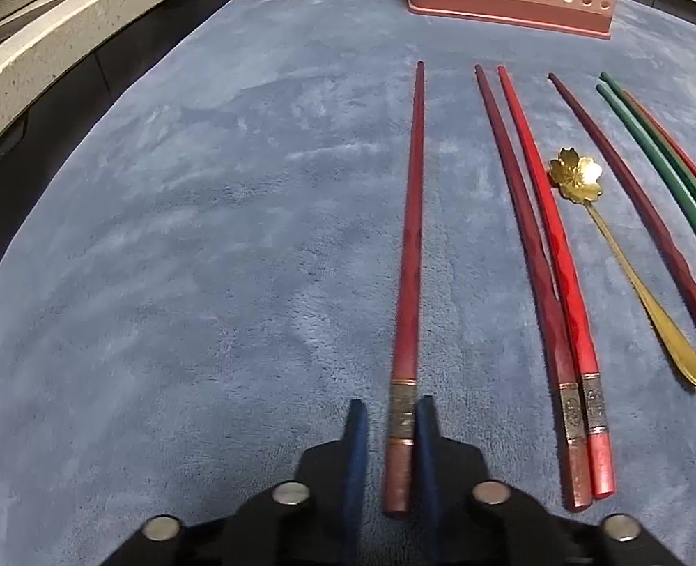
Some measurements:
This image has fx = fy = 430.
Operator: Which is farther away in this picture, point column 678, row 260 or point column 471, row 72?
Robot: point column 471, row 72
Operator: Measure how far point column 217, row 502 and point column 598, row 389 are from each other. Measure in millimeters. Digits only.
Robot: 124
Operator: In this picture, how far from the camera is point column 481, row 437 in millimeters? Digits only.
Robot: 117
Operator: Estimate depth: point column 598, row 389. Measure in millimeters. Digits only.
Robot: 118
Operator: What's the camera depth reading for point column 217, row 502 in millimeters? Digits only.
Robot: 111
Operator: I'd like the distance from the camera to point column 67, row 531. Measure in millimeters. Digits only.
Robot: 104
